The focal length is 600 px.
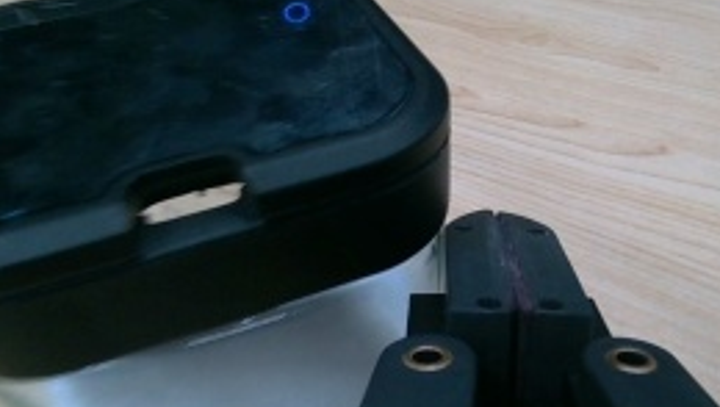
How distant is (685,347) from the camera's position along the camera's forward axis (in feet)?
0.468

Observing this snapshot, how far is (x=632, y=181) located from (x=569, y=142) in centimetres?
3.0

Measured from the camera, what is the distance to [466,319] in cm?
7.7

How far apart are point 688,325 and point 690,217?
1.77 inches

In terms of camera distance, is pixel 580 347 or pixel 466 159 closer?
pixel 580 347

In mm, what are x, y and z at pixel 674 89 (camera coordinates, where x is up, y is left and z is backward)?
(47, -129, -235)

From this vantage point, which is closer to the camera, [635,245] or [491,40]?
[635,245]

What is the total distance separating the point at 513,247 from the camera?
0.306 ft

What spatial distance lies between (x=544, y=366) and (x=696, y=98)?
200mm

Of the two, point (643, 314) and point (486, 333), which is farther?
point (643, 314)

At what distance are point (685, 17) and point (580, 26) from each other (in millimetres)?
53

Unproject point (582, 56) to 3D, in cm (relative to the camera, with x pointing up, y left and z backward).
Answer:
(6.6, -10.0, -26.3)

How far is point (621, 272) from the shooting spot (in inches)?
6.49

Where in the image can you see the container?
[156, 120]

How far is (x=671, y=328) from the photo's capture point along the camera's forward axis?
14.8 centimetres

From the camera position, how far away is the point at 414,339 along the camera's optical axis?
0.249 ft

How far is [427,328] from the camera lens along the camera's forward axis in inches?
3.28

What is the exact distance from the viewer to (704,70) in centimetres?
24.4
